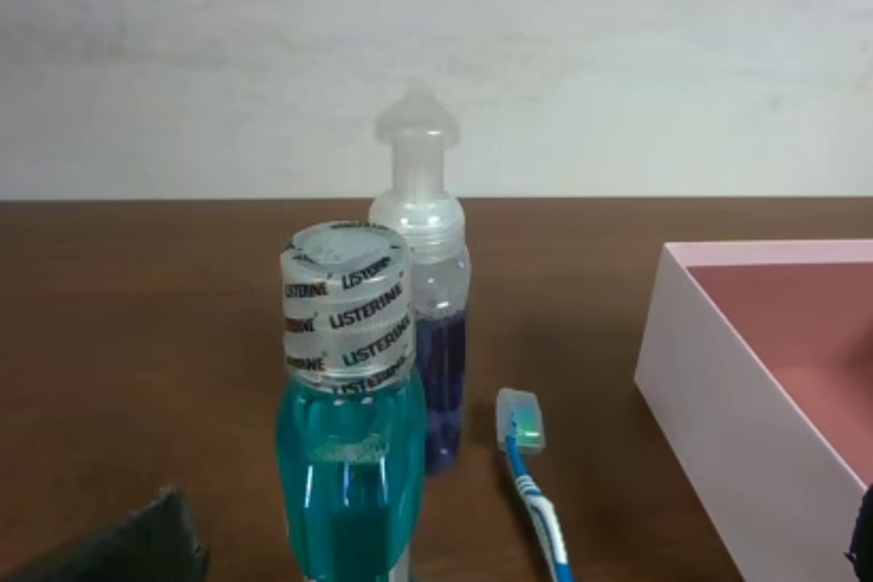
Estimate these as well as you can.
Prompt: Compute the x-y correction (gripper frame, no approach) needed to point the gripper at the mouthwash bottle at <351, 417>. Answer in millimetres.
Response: 44 millimetres left / 31 millimetres down

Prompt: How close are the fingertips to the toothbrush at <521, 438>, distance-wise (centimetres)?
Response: 25.7 centimetres

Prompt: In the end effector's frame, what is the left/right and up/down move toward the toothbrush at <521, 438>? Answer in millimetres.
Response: 7 millimetres left / 153 millimetres down

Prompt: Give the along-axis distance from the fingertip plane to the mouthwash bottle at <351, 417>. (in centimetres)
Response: 6.3 centimetres

